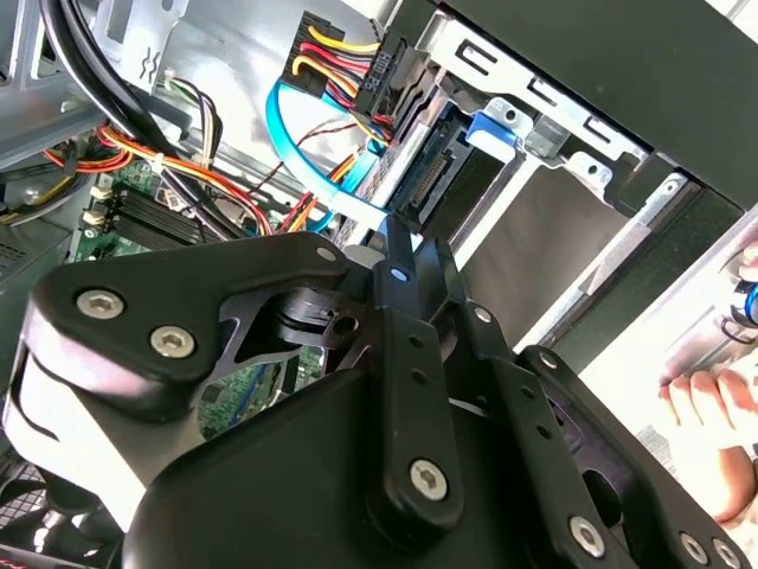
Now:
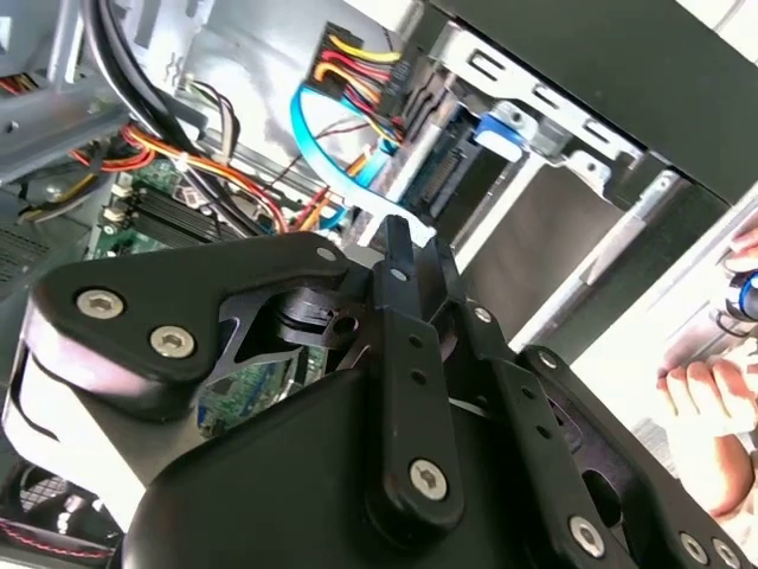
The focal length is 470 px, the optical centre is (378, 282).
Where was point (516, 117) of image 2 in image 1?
[510, 115]
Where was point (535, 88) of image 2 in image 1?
[531, 83]
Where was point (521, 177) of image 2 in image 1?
[516, 179]
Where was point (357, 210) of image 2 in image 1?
[342, 215]
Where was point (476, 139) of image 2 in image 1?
[467, 139]
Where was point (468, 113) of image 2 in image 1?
[459, 110]
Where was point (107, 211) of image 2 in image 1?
[86, 214]
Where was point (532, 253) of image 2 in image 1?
[529, 259]
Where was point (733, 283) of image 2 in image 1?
[739, 289]
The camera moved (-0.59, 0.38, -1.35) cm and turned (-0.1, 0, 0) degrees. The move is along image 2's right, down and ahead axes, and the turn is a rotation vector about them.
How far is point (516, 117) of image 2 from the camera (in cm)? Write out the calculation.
In image 1: (510, 115)
Lens distortion: small
With the camera's turn undone = (510, 115) rotated by (0.1, 0, 0) degrees = (510, 114)
Parallax in x = 510 − 516 = -6 px, too small to triangulate
Depth by eye ≈ 16.7 cm
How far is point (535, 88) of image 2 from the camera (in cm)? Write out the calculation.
In image 1: (531, 83)
Lens distortion: small
With the camera's turn undone = (531, 83) rotated by (0.1, 0, 0) degrees = (531, 82)
Parallax in y = 82 − 88 = -6 px, too small to triangulate
Depth by eye ≈ 15.2 cm
